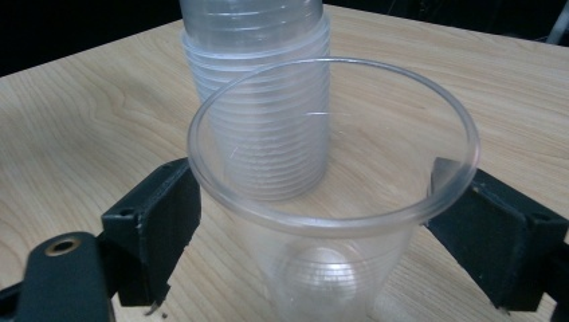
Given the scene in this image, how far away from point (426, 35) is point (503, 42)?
0.080m

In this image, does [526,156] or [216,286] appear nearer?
[216,286]

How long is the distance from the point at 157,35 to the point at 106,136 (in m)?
0.246

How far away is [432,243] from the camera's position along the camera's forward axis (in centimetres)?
14.8

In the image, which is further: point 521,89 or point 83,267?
point 521,89

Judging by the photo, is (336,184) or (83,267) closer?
(83,267)

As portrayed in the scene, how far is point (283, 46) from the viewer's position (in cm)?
11.6

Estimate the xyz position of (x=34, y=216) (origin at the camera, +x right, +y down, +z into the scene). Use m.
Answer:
(-0.156, 0.035, 0.181)

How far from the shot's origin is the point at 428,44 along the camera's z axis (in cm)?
32.8

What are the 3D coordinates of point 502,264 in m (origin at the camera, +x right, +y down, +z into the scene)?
(0.052, 0.025, 0.068)

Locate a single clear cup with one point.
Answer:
(328, 201)

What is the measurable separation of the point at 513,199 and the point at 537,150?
0.169 m

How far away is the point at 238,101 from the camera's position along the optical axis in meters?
0.124

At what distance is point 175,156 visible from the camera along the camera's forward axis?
0.215 metres

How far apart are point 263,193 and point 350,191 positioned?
0.054 meters

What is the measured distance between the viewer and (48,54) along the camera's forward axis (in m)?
0.550

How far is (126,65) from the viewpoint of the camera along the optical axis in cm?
34.9

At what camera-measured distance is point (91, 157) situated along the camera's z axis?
220 millimetres
